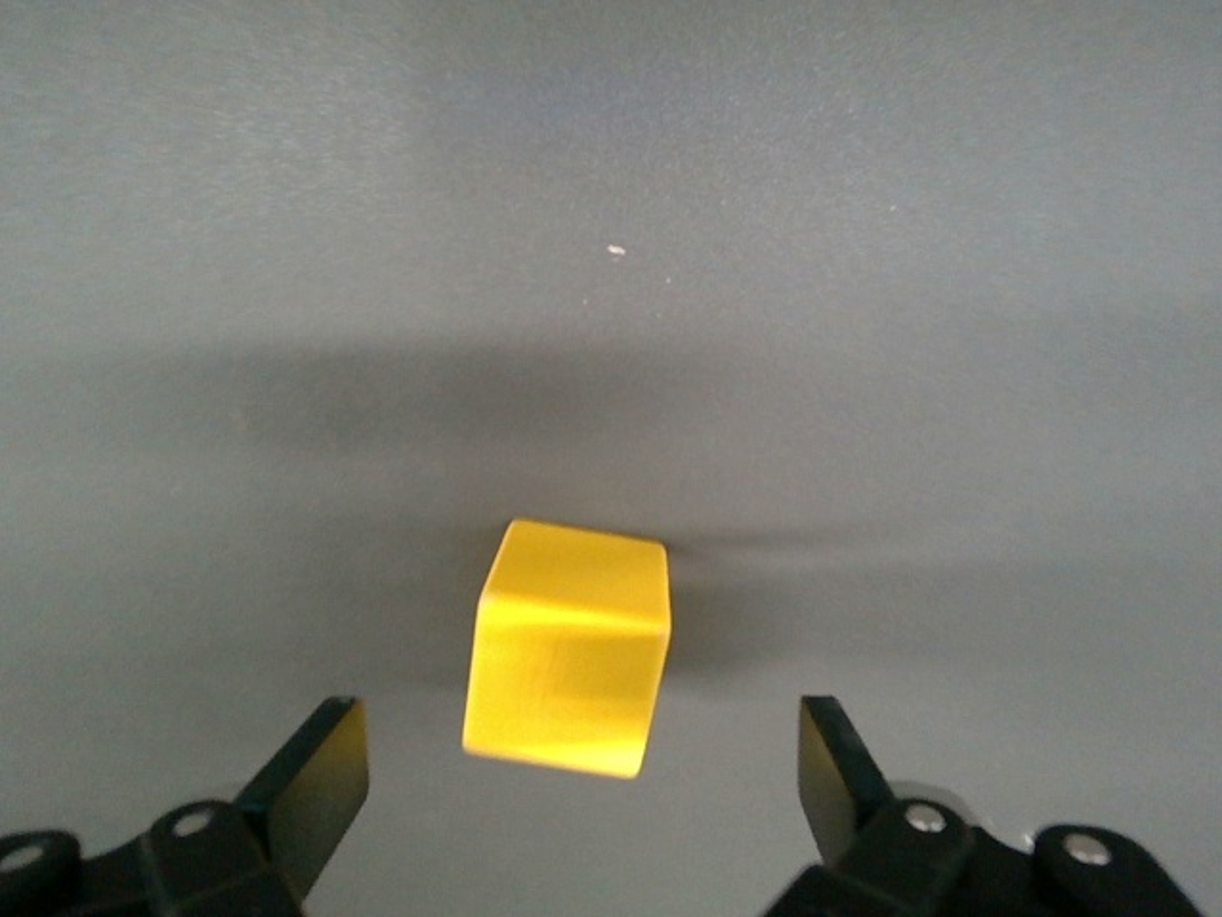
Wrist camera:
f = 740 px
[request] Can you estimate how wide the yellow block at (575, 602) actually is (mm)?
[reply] about 48 mm
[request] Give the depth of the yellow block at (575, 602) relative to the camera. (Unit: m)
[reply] about 0.188 m
